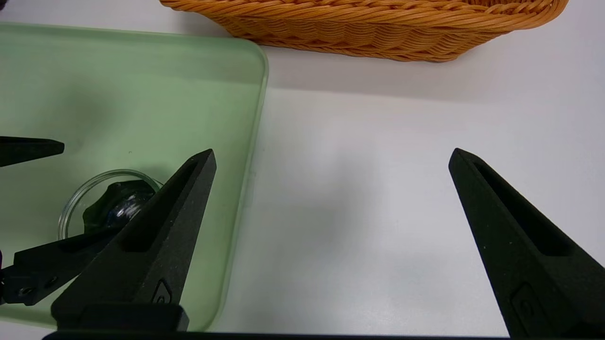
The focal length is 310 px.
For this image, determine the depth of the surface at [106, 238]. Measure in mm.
roughly 216 mm

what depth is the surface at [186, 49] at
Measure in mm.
roughly 313 mm

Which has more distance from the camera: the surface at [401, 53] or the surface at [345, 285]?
the surface at [401, 53]

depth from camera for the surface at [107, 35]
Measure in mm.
roughly 319 mm

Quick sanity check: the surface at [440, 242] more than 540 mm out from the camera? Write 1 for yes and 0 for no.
0

